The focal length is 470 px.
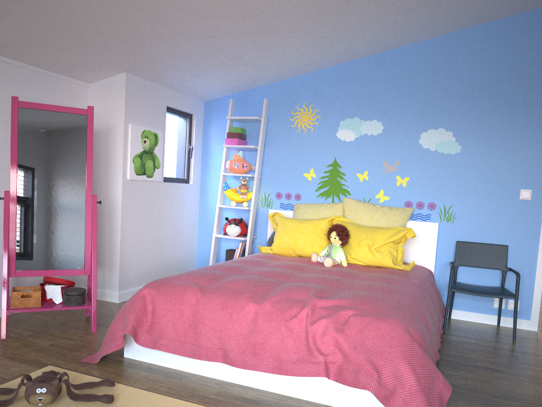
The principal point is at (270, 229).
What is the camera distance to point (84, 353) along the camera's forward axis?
269cm

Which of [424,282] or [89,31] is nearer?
[89,31]

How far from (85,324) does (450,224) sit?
9.79 ft

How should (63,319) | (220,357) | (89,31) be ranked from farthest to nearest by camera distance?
(63,319) → (89,31) → (220,357)

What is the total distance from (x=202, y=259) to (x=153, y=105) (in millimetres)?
1663

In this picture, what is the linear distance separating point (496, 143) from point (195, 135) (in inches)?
108

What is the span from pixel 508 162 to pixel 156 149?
9.66 ft

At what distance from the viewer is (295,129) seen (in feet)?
14.6

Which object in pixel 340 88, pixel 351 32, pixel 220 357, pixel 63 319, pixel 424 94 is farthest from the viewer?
pixel 340 88

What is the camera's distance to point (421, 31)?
12.3ft

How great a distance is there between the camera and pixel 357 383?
2.00 m

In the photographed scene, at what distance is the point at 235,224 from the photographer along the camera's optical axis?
4351 mm

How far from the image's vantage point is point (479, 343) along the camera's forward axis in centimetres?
336

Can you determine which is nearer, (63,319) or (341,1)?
(341,1)

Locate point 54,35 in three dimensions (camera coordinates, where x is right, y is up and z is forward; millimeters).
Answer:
(-1342, 1201, 2903)

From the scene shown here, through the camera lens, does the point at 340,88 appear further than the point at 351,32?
Yes

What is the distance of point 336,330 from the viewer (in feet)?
7.10

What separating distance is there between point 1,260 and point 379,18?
3171 mm

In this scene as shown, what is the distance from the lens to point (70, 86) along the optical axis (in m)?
3.65

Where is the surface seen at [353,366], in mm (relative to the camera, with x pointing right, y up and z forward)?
(365, -605, 2062)

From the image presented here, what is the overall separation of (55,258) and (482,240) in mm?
3278

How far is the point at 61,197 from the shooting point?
309 centimetres

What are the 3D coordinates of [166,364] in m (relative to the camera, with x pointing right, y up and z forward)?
(-0.57, -0.74, 2.57)
